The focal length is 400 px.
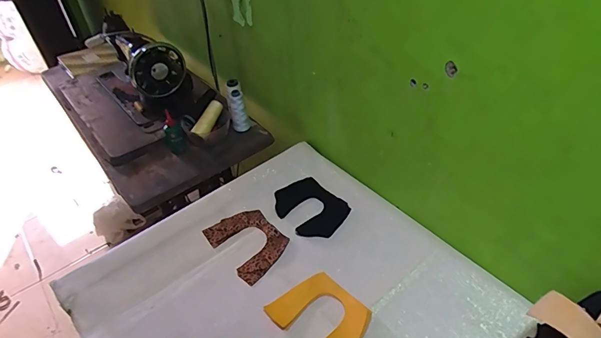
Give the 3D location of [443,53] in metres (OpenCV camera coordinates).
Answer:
(0.207, -0.168, 0.575)

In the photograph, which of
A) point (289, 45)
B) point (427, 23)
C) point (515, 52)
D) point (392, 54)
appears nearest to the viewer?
point (515, 52)

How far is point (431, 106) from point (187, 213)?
1.769 feet

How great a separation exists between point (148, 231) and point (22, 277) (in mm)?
1309

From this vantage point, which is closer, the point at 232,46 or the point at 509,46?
the point at 509,46

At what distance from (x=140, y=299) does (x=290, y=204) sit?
34.2 cm

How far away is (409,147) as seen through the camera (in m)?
0.74

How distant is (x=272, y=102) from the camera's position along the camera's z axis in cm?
108.6

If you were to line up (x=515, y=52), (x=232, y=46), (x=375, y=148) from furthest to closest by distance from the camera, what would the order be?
1. (x=232, y=46)
2. (x=375, y=148)
3. (x=515, y=52)

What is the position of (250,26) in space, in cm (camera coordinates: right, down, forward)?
(-12.5, -35.8, 99.7)

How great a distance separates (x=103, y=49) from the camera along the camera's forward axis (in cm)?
144.4

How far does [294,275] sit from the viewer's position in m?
0.73

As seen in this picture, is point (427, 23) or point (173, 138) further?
point (173, 138)

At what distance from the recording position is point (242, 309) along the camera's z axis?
2.237ft

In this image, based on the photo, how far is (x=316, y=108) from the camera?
36.85 inches

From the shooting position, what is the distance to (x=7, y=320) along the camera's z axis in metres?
1.57

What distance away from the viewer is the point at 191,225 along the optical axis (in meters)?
0.84

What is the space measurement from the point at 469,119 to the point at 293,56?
47.5 centimetres

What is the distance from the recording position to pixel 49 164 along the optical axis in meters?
2.39

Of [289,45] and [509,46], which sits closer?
[509,46]

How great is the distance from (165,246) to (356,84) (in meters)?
0.50

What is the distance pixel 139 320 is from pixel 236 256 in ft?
0.65

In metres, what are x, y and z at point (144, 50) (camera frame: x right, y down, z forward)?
(-0.377, -0.288, 0.962)
